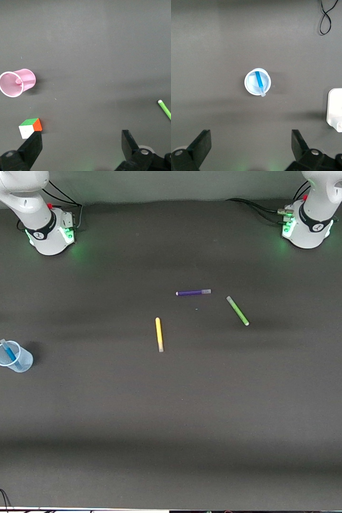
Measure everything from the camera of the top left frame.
How close are the fingertips to the cup at pixel (25, 79), distance-wise? Roughly is fine. -> 16 in
